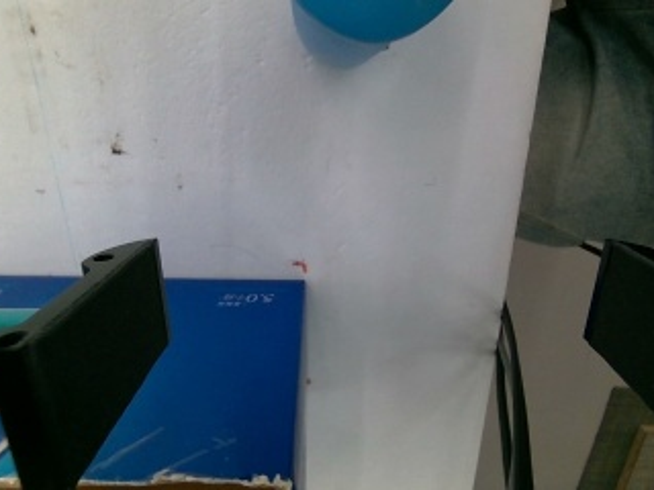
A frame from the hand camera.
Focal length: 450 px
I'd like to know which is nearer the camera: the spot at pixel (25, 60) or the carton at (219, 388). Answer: The carton at (219, 388) is closer.
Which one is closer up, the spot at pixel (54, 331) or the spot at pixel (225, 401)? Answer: That's the spot at pixel (54, 331).
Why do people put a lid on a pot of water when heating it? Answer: To keep the heat in so it boils sooner.
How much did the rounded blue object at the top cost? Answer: The photo can't tell us its price.
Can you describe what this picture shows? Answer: Two black gripper fingers are over a white surface with a flat blue item with a torn edge on it, part of a rounded blue object at the top, and black cables and dark fabric off to the right.
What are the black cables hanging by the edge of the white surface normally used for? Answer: Cables like these usually carry power or data to a device.
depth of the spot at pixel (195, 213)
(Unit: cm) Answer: 28.6 cm or so.
